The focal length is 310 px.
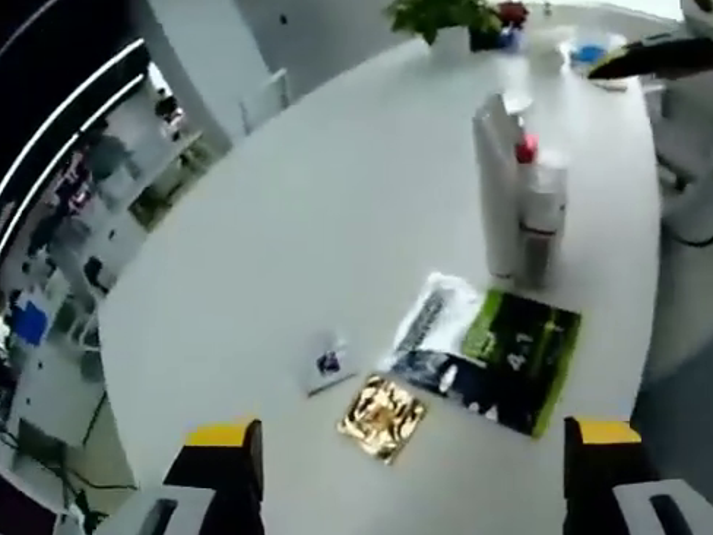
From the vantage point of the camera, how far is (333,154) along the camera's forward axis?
0.606 metres

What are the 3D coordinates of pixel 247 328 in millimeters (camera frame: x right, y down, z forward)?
(-145, 77, 385)

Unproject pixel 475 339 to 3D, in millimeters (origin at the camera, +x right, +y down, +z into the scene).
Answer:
(104, 63, 252)

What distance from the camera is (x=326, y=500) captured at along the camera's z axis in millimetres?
213

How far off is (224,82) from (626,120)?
268.3cm

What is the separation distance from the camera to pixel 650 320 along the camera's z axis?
0.601 feet

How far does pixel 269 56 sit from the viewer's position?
2.571m

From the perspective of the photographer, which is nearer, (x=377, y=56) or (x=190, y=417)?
(x=190, y=417)

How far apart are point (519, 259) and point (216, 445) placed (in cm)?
24.3

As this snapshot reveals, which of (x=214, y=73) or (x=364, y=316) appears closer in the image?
(x=364, y=316)

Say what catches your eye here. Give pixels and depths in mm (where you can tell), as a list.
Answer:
- white round table (271,265): 447 mm
- potted plant (453,2)
- small clear sachet (329,364)
- gold sachet (382,420): 244 mm

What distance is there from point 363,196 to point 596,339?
365 mm

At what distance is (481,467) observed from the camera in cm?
18.6

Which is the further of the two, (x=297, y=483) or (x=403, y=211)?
(x=403, y=211)

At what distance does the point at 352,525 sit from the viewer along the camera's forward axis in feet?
0.626

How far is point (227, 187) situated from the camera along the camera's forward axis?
29.95 inches

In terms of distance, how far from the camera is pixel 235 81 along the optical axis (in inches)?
85.03

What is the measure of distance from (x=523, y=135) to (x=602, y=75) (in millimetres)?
115
